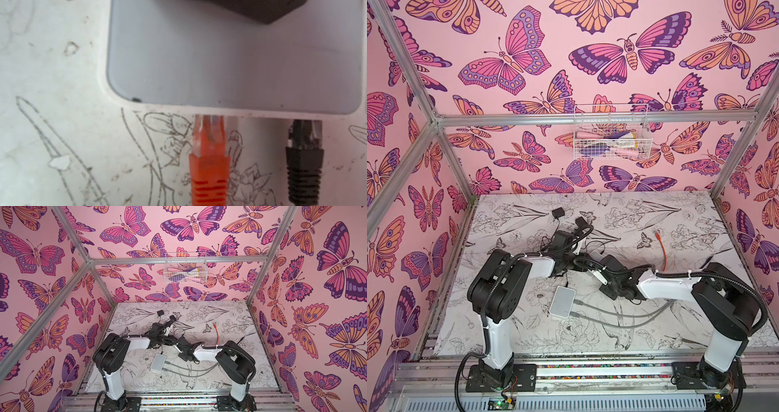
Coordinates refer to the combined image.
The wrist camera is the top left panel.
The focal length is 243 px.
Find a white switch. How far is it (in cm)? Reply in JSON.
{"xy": [222, 62], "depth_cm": 7.9}
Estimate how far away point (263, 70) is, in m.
0.084
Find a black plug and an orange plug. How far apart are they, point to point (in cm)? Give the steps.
Black plug: pixel (304, 171), depth ≈ 9.9 cm
Orange plug: pixel (209, 178), depth ≈ 8.4 cm
Difference across the image ≈ 3.9 cm
Depth difference = 9.9 - 8.4 = 1.5 cm
Total distance = √(difference across the image² + depth difference²) = √(3.9² + 1.5²) = 4.2 cm
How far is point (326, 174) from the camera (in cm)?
12.2
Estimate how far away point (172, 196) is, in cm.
9.6
